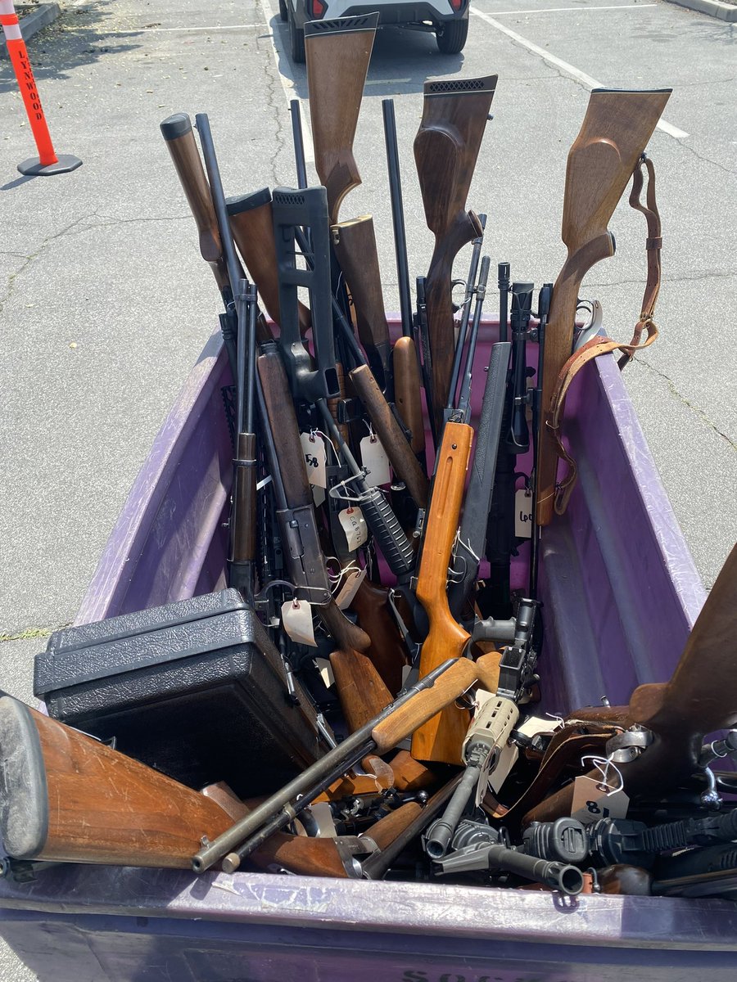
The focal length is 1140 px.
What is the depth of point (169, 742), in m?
1.369
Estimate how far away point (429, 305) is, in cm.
194.1
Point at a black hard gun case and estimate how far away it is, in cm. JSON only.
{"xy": [183, 692], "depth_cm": 131.0}
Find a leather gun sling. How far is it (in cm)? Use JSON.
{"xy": [606, 342], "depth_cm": 183.3}
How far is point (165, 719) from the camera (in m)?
1.336
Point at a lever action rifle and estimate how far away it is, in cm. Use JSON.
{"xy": [589, 232], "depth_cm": 185.7}
